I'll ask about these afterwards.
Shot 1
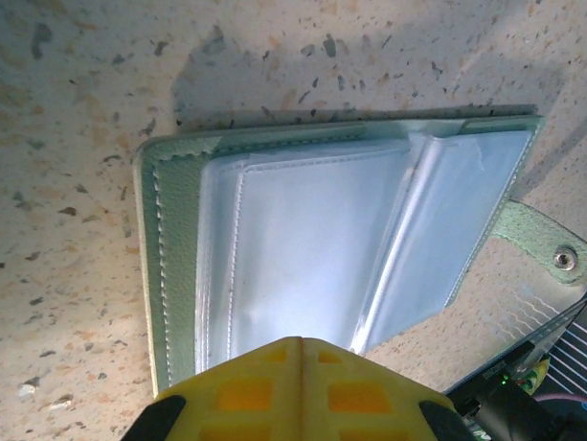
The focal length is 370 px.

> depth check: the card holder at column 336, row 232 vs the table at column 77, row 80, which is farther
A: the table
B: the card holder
B
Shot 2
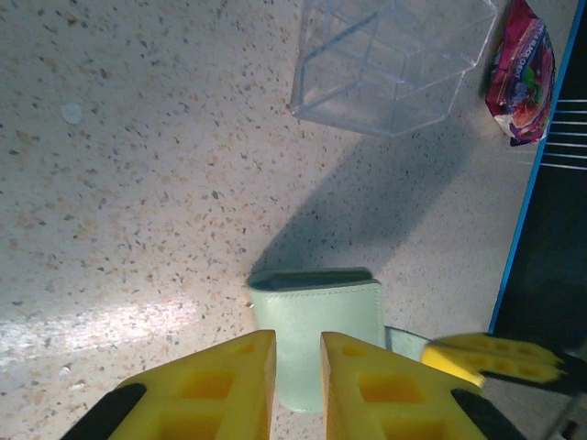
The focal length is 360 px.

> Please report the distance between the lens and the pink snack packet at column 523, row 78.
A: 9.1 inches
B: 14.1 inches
B
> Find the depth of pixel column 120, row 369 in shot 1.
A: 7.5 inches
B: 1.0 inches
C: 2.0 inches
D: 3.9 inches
D
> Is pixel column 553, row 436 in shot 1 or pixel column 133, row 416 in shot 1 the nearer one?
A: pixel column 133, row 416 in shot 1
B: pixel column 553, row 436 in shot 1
A
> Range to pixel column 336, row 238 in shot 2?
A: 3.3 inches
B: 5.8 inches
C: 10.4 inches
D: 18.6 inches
C
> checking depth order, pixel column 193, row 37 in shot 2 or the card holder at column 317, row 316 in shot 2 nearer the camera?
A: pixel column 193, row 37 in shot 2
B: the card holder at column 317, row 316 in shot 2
A
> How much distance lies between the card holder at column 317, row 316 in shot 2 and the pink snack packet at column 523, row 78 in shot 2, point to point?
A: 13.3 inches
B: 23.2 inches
A
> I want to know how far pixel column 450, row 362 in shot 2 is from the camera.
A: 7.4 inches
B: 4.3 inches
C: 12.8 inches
A
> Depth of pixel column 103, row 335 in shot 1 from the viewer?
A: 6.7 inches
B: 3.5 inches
B
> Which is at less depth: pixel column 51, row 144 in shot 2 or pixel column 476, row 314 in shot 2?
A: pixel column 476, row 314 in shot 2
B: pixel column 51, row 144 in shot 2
B
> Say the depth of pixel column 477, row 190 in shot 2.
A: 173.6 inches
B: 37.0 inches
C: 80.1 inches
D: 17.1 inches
D
